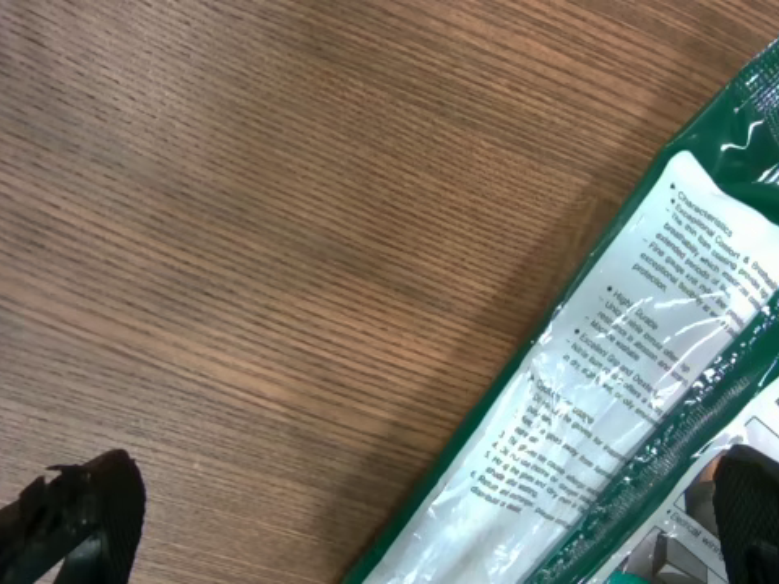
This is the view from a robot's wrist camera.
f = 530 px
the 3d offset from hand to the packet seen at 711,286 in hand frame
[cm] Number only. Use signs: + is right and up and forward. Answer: (7.9, 0.8, 6.6)
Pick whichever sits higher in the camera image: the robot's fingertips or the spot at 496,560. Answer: the robot's fingertips
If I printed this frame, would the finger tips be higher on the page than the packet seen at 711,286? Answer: no
